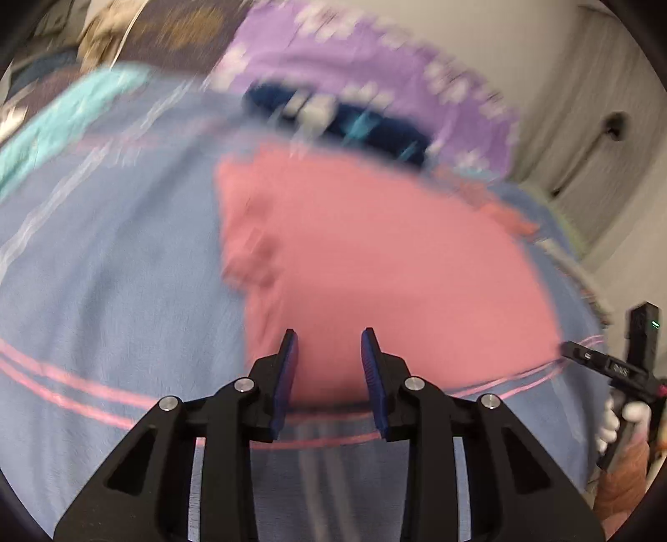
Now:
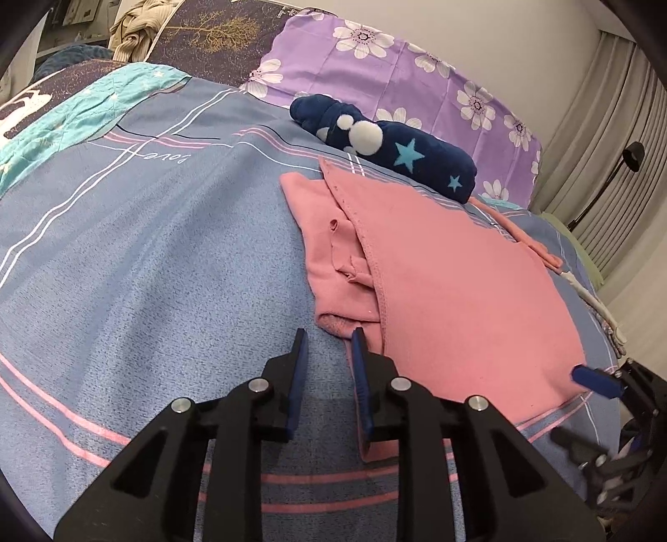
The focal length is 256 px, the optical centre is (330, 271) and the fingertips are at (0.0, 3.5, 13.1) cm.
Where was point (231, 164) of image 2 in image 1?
[172, 160]
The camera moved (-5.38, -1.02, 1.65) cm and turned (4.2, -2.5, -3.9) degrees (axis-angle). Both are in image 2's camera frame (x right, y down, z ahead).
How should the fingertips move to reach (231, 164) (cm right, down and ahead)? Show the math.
Same point in image 1: (172, 160)
Lens distortion: too large to triangulate
Depth by eye: about 21.0 cm
Right of the camera: about -9.2 cm
Down from the camera: about -9.9 cm
From the fingertips = (right, down, depth) - fingertips = (-9.2, -9.9, 21.0) - (0.0, 3.5, 13.1) = (-9.2, -13.4, 7.9) cm
Between the fingers? no
